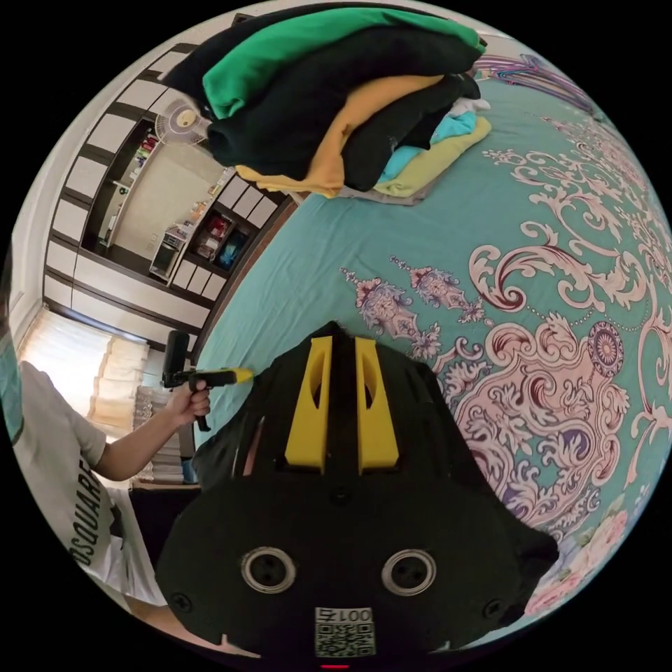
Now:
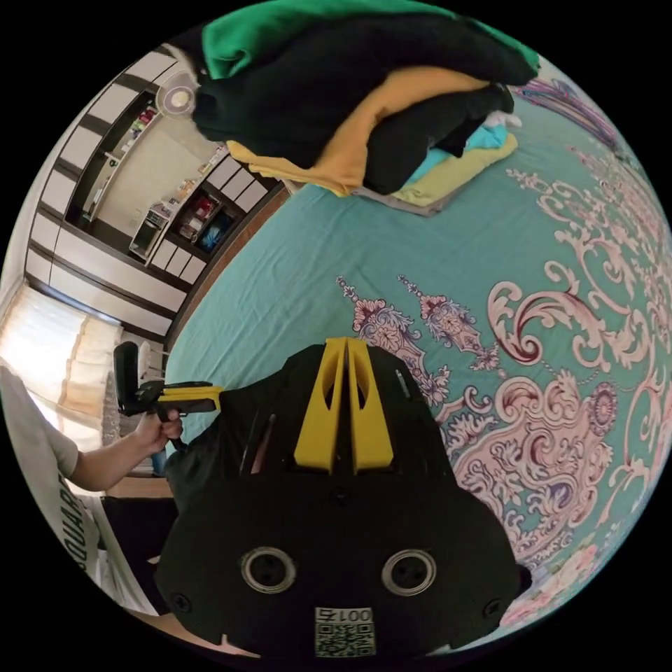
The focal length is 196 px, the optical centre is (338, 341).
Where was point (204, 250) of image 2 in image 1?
[223, 268]
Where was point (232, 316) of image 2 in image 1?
[254, 315]
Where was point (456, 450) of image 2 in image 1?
[455, 397]
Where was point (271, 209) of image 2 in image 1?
[281, 221]
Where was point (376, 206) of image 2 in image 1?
[370, 204]
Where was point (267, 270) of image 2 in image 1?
[282, 272]
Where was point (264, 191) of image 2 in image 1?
[274, 206]
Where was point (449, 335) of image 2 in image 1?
[437, 297]
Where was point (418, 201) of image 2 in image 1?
[402, 193]
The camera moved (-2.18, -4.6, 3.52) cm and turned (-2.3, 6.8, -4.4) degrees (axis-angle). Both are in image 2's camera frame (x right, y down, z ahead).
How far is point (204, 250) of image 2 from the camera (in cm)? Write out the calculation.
In image 1: (223, 268)
Lens distortion: too large to triangulate
Estimated depth ≈ 211.9 cm
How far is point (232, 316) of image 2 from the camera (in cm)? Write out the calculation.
In image 1: (254, 315)
Lens distortion: too large to triangulate
Estimated depth ≈ 40.3 cm
